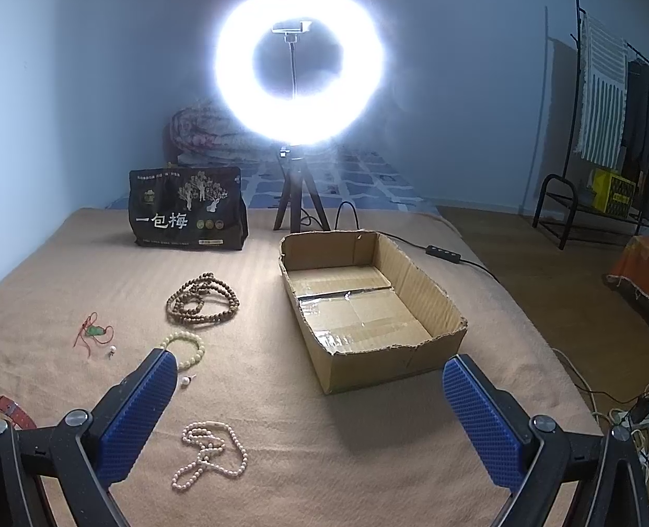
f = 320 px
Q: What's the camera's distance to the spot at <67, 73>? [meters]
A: About 0.512 meters
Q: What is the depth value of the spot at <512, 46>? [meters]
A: About 1.419 meters
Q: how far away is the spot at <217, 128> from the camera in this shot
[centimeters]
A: About 119.6 centimeters
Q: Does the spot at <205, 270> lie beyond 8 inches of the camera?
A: Yes
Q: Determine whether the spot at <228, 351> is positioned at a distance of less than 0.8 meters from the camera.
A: Yes
